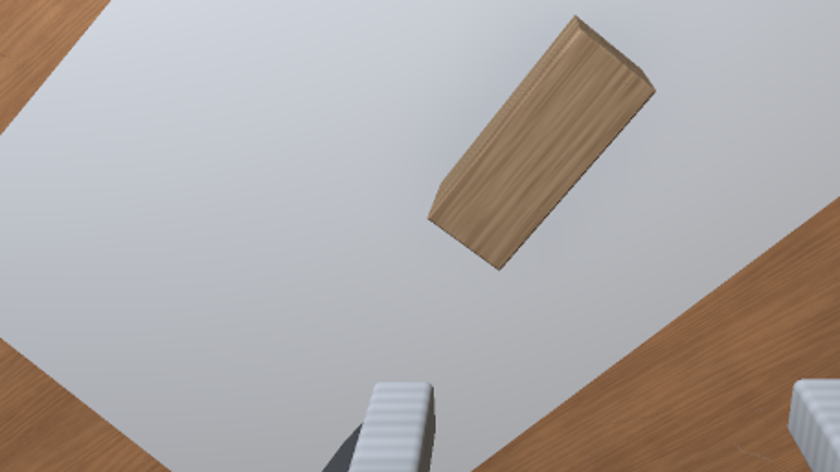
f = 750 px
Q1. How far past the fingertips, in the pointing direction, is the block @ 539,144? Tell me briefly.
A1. 0.163 metres more.

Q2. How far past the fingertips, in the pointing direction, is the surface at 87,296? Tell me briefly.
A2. 0.217 metres more.

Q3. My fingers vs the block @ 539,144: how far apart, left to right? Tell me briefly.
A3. 0.005 metres left, more or less.

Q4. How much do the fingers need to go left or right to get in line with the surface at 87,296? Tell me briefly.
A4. Estimate: 0.213 metres left.

